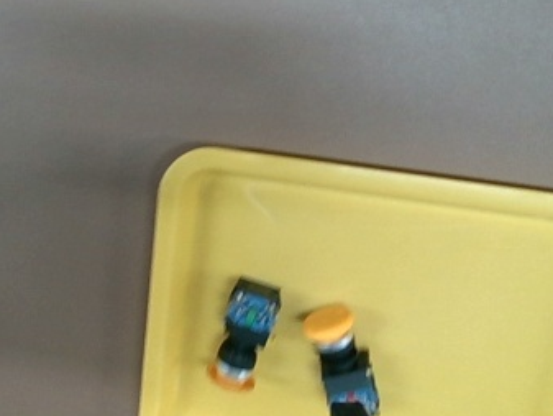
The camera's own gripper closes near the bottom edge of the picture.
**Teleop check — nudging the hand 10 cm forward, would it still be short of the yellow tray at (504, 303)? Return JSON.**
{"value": true}

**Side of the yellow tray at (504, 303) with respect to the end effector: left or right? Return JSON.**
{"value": "right"}

